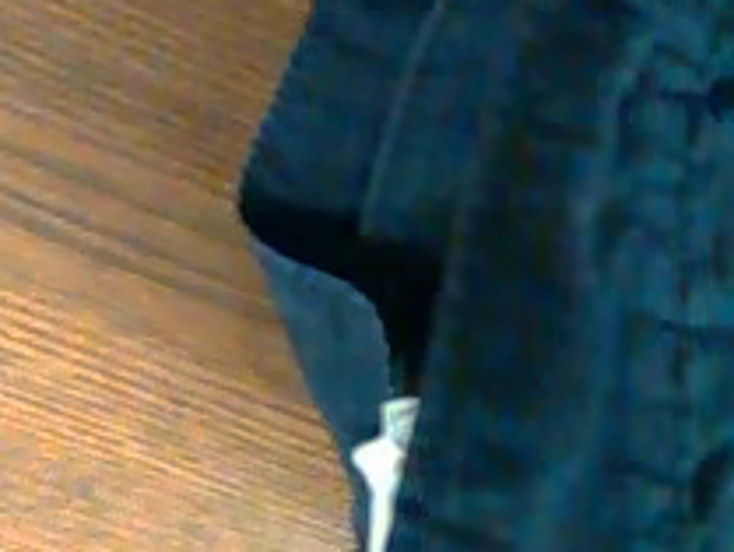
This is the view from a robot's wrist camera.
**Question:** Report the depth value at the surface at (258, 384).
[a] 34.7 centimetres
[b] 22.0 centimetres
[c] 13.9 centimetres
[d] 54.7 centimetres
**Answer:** [b]

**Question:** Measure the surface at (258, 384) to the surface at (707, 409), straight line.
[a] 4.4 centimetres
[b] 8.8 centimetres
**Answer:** [b]

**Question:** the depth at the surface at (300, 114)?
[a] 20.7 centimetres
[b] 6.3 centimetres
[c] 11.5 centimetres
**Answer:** [a]

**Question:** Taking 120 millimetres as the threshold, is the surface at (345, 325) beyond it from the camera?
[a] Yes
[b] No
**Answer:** [a]

